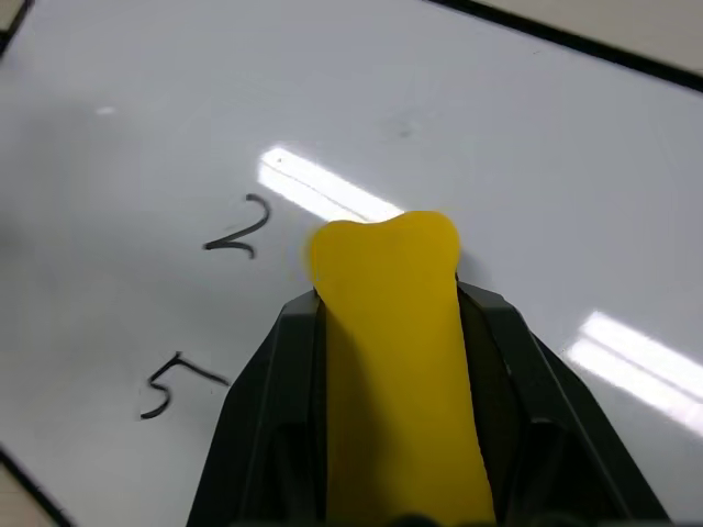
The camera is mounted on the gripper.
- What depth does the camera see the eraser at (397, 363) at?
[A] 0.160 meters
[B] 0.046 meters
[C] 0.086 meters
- C
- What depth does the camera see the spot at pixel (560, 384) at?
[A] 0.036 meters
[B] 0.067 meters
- B
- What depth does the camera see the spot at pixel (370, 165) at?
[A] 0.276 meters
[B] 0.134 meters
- B
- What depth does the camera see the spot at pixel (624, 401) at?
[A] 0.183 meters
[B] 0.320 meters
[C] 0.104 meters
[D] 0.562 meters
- C
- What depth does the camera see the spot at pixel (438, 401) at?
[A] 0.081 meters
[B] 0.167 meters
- A
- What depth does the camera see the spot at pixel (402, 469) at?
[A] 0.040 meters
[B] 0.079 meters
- B
